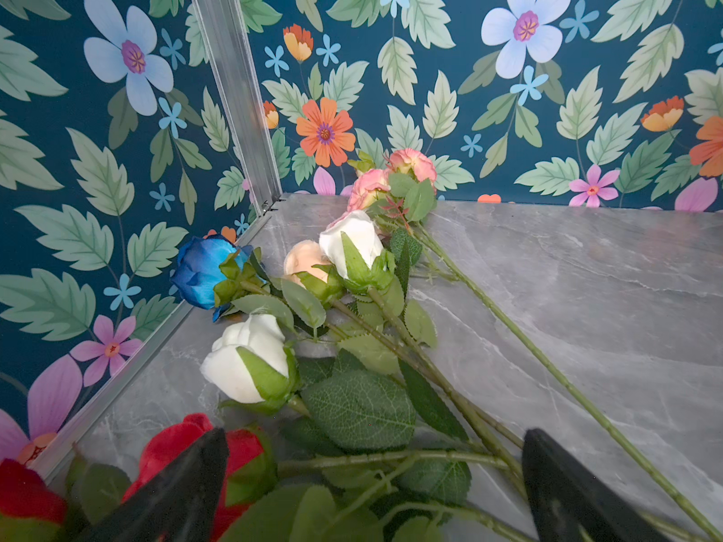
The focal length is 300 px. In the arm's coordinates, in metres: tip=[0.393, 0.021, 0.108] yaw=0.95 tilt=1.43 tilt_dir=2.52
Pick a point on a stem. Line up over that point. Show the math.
Stem: at (693, 511)
Where the gripper would land: (385, 536)
Gap right in the image ≈ 0.157 m
Gap up in the image ≈ 0.010 m
Image right, in the arm's axes = (cos(yaw), sin(yaw)) = (cos(0.95), sin(0.95)) = (0.582, 0.813)
Image up, in the arm's axes = (-sin(yaw), cos(yaw)) = (-0.813, 0.582)
Move = gap right × image right + gap up × image up = 0.157 × (0.582, 0.813) + 0.010 × (-0.813, 0.582) = (0.083, 0.133) m
Goal = tip + move = (0.393, 0.021) + (0.083, 0.133) = (0.476, 0.154) m
Length of the move = √(0.083² + 0.133²) = 0.157 m
Lined up already (within 0.02 m)? 0.157 ≥ 0.02, so no
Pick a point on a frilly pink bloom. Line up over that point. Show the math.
Frilly pink bloom: at (371, 183)
Where the gripper would land: (385, 536)
Gap right in the image ≈ -0.009 m
Gap up in the image ≈ 0.295 m
Image right, in the arm's axes = (cos(yaw), sin(yaw)) = (cos(0.95), sin(0.95)) = (0.582, 0.813)
Image up, in the arm's axes = (-sin(yaw), cos(yaw)) = (-0.813, 0.582)
Move = gap right × image right + gap up × image up = -0.009 × (0.582, 0.813) + 0.295 × (-0.813, 0.582) = (-0.245, 0.164) m
Goal = tip + move = (0.393, 0.021) + (-0.245, 0.164) = (0.148, 0.185) m
Length of the move = √((-0.245)² + 0.164²) = 0.295 m
Lined up already (within 0.02 m)? 0.295 ≥ 0.02, so no
